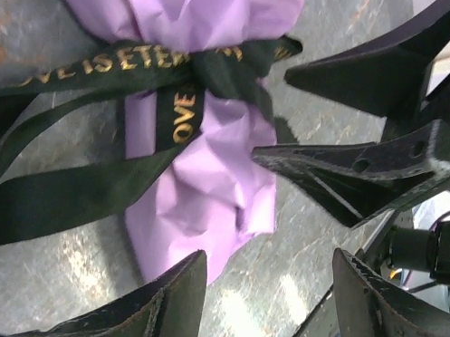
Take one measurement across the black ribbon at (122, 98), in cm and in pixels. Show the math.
True size ≈ 6.6 cm
Endpoints: (104, 49), (154, 180)
Size in pixels = sqrt((154 - 104)^2 + (180 - 49)^2) = 140 px
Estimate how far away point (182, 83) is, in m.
0.184
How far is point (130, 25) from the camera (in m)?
0.187
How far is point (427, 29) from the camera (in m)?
0.180
